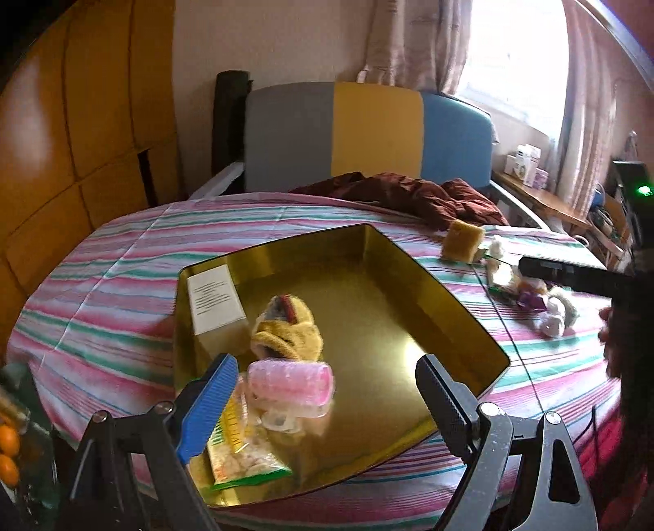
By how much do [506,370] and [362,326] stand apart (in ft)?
0.548

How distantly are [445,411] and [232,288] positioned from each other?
23.3cm

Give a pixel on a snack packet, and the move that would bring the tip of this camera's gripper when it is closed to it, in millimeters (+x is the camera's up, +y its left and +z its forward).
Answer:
(245, 458), offset (-95, 60, 20)

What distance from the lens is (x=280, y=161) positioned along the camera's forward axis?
0.949 m

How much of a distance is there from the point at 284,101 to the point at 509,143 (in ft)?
4.343

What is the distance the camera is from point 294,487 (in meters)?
0.153

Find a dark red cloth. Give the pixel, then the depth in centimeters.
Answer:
[409,196], 47.3 centimeters

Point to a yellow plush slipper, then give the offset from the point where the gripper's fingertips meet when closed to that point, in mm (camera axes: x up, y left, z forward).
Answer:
(292, 327), offset (-3, 30, 96)

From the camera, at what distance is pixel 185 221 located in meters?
0.498

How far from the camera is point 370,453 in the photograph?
178mm

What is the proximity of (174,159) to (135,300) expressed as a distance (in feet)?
3.901

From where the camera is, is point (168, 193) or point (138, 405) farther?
point (168, 193)

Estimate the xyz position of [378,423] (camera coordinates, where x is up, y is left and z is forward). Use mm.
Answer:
(-124, -47, 199)

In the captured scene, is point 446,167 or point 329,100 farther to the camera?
point 446,167

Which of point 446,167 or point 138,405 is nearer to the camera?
point 138,405

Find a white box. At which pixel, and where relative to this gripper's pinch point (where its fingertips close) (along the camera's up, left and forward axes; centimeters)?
(215, 298), offset (2.2, 11.4, 11.1)

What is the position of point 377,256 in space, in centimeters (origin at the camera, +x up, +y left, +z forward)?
(4.3, -7.6, 35.9)

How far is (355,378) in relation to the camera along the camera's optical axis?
0.773ft

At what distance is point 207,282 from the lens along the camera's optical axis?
0.262 metres

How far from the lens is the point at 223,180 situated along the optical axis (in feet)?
2.585

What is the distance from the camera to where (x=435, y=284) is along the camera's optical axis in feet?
0.876

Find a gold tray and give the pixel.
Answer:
[436, 312]

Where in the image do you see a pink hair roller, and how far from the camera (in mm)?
(292, 384), 186 mm
